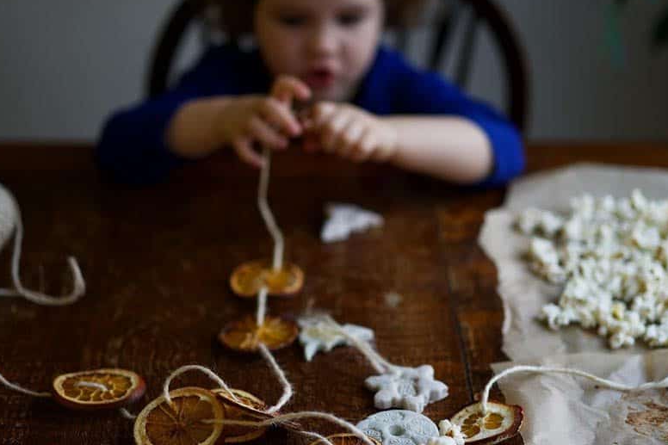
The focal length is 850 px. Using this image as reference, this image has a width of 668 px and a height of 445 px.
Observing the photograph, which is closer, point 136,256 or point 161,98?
point 136,256

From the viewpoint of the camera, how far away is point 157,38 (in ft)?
6.42

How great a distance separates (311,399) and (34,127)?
5.26 ft

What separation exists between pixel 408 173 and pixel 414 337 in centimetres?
37

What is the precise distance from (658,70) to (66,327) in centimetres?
162

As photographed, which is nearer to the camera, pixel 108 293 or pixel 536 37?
pixel 108 293

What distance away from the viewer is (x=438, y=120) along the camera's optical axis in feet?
3.63

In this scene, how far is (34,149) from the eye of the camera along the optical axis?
1.16 metres

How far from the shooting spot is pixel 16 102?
203cm

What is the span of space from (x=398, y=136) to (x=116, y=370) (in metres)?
0.48

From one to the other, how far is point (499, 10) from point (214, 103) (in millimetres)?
571

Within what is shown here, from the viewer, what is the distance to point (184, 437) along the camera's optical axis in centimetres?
63

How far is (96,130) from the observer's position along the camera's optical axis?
209cm

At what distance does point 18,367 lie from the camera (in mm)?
733

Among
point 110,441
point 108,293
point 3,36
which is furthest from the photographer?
point 3,36

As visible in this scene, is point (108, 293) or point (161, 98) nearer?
point (108, 293)

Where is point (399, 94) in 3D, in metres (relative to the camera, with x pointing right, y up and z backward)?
(0.10, 0.20, -1.34)

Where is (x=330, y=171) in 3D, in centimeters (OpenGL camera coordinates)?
(0, 7, -110)

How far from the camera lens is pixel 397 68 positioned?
136 cm

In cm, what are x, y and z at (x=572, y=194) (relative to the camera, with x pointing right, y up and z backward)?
(28, 3, -102)

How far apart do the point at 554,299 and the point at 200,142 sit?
1.68 ft

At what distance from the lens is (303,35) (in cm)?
121

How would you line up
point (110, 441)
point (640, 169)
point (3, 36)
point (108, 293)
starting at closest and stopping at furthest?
point (110, 441) < point (108, 293) < point (640, 169) < point (3, 36)
